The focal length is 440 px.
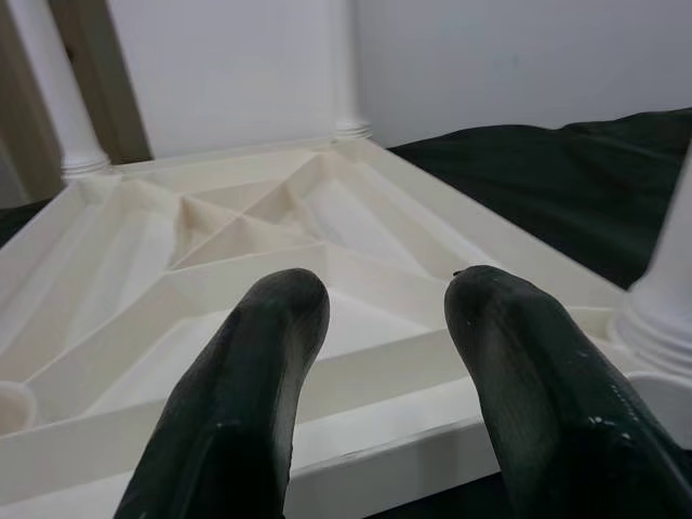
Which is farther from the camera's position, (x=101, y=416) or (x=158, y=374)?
(x=158, y=374)

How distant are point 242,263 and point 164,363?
0.08 m

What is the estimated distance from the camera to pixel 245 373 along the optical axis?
62 millimetres

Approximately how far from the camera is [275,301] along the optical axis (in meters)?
0.08

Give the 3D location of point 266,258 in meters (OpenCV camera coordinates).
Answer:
(-0.056, 0.001, 0.294)

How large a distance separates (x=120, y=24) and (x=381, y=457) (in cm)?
58.2

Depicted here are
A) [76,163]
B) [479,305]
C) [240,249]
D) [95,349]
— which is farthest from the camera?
[76,163]

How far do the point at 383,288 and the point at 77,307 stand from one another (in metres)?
0.20

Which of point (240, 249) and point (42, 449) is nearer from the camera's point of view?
point (42, 449)

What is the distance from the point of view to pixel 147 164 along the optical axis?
0.56 meters

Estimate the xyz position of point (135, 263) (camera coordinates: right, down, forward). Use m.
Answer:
(-0.174, 0.004, 0.352)

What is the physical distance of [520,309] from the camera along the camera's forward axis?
0.07 meters

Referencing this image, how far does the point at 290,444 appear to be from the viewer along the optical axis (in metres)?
0.08

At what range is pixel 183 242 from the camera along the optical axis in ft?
1.16

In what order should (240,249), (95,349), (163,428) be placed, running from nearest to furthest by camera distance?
(163,428) → (95,349) → (240,249)

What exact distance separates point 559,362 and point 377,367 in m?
0.14

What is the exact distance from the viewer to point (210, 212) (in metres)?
0.39

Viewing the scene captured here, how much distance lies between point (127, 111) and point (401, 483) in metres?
0.57

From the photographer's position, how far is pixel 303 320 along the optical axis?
0.09m

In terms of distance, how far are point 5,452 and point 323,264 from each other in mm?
193

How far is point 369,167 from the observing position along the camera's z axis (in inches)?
20.06

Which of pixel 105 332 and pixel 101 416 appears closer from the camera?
pixel 101 416

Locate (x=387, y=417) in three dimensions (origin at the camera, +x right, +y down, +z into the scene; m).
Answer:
(0.016, 0.072, 0.196)
